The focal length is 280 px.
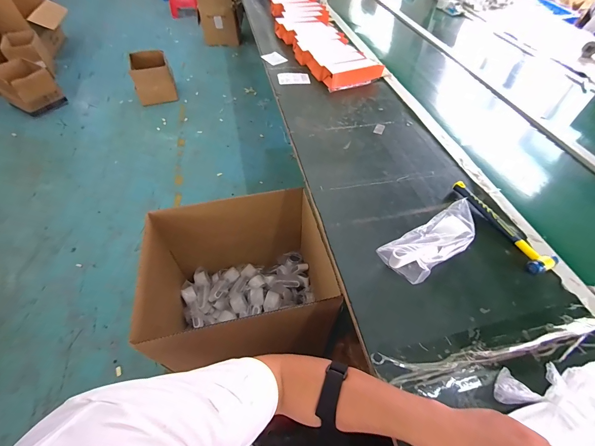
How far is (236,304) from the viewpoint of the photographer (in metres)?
0.95

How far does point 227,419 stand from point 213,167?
5.887 ft

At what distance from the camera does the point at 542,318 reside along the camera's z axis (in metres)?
0.49

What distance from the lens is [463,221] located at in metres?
0.54

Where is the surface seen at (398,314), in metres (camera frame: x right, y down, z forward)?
(0.179, 0.161, 0.494)

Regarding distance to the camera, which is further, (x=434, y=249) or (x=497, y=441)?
(x=434, y=249)

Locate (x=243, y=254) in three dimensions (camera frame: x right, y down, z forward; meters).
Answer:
(-0.211, 0.124, 1.095)

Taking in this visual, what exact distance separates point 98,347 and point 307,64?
140.7 centimetres

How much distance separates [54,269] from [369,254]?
61.48 inches

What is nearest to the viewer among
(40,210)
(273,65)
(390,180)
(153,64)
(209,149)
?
(390,180)

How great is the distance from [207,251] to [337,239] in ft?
2.01

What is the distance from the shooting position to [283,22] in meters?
1.17

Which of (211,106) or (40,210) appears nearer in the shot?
(40,210)

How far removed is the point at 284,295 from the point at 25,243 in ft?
4.62

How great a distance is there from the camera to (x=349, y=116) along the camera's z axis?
2.804ft

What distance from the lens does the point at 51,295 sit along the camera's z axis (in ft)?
4.20

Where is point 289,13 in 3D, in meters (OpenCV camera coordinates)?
(-0.036, -0.930, 1.246)

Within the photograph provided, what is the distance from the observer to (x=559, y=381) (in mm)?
374

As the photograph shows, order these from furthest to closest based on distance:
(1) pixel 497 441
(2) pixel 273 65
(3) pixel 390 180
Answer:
(2) pixel 273 65 > (3) pixel 390 180 > (1) pixel 497 441

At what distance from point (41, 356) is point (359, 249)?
137.3 centimetres

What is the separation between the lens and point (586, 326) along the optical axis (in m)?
0.47

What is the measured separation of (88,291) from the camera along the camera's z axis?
128.1 centimetres

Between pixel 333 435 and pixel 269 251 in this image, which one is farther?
pixel 269 251
